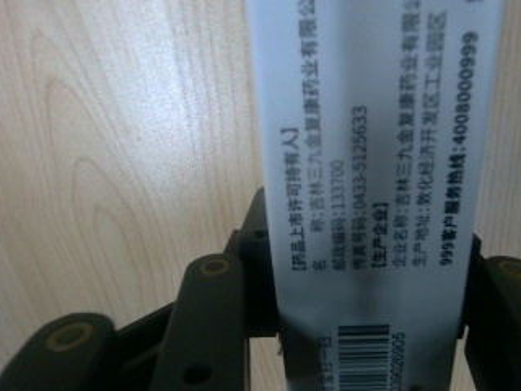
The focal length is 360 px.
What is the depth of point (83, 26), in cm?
12.2
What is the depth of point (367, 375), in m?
0.077
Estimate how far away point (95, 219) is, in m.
0.150
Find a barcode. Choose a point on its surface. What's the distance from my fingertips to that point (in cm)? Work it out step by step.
Where the fingertips would meet: at (335, 215), depth: about 11.2 cm
Barcode: at (363, 339), depth: about 7.3 cm
Forward = object depth - fingertip depth = 7.3 - 11.2 = -3.9 cm
Right of the fingertips: about 0.3 cm
Down from the fingertips: about 2.3 cm
Distance = sqrt(forward^2 + right^2 + down^2) = sqrt((-3.9)^2 + 0.3^2 + 2.3^2) = 4.5 cm
